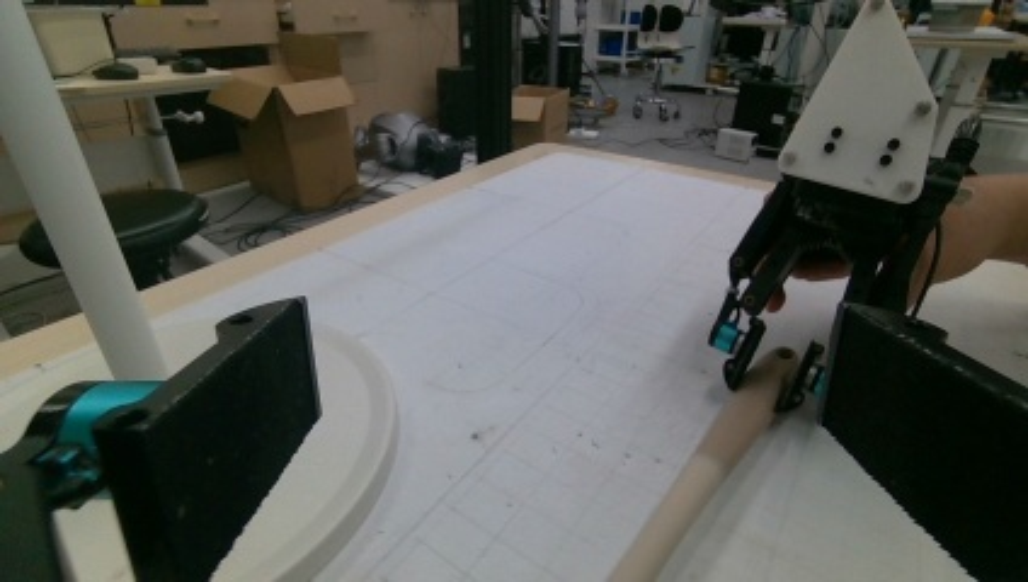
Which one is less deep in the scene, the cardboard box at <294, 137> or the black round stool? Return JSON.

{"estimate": "black round stool"}

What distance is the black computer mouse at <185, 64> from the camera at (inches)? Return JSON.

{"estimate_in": 56.8}

